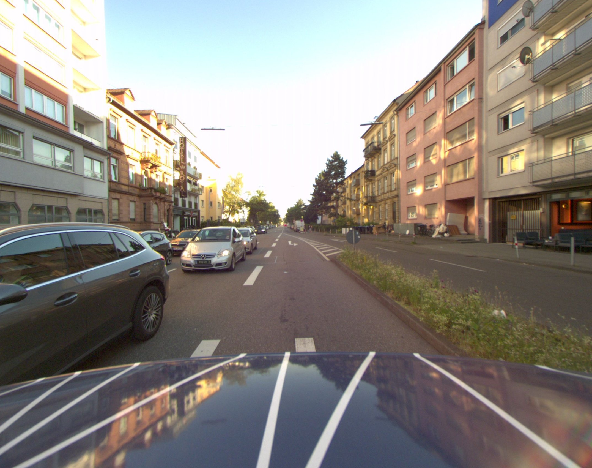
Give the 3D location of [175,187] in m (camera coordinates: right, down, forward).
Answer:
(-17.09, -6.63, 34.63)

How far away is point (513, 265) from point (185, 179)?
3523 cm

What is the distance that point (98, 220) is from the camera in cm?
2097

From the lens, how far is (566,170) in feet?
39.6

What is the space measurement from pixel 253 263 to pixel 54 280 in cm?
902

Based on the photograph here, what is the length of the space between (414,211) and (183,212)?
31928 mm

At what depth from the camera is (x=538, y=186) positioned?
13715 millimetres

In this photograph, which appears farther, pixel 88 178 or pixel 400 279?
pixel 88 178

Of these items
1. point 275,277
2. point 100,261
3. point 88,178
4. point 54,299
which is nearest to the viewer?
point 54,299

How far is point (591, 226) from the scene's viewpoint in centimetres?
1418

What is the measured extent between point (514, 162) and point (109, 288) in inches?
851

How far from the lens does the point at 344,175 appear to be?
48383 mm

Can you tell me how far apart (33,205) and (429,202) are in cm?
3123

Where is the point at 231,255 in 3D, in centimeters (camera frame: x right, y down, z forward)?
(-223, 72, 861)

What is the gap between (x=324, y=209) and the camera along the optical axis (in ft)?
160

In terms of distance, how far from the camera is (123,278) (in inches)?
122

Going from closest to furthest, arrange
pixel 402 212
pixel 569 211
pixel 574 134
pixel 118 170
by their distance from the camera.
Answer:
1. pixel 574 134
2. pixel 569 211
3. pixel 118 170
4. pixel 402 212

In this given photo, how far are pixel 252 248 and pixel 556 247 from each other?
49.7 feet

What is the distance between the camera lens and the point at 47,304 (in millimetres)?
2120

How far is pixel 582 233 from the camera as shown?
42.8ft

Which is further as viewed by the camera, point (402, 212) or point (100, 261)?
point (402, 212)

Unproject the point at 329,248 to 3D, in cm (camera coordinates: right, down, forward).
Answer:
(228, 98, 1764)

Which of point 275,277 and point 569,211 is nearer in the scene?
point 275,277
